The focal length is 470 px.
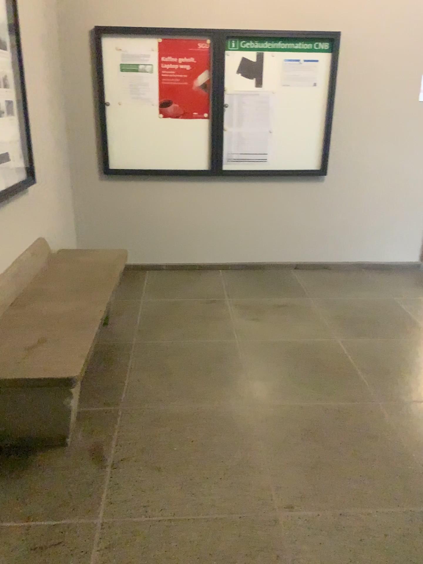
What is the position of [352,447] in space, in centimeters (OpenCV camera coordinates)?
(65, 78, 214)

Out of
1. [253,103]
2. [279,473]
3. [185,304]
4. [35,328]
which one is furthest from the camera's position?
[253,103]

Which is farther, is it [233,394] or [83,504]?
[233,394]

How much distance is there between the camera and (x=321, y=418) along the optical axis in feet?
7.68

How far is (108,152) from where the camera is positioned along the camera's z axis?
397cm

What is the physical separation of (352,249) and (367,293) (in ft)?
2.21

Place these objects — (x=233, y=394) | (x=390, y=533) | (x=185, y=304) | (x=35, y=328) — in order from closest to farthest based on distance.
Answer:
1. (x=390, y=533)
2. (x=35, y=328)
3. (x=233, y=394)
4. (x=185, y=304)

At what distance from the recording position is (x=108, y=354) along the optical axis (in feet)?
9.47

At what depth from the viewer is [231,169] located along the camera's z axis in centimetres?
408

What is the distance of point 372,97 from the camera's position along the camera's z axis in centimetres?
394

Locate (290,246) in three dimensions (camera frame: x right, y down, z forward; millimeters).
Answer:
(752, -273, 4387)

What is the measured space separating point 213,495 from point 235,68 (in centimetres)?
323

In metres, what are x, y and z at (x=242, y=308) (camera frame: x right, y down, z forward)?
(0.24, 0.25, 3.57)

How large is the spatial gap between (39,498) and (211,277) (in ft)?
8.45

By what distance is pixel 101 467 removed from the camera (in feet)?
6.57

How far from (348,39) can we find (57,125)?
2410mm

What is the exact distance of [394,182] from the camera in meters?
4.20

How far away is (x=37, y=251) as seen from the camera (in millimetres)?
2885

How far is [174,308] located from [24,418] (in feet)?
5.32

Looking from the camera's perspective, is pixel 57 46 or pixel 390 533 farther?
pixel 57 46

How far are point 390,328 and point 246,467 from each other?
1.73 m

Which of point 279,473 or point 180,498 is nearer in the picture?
point 180,498

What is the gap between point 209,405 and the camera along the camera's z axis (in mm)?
2439
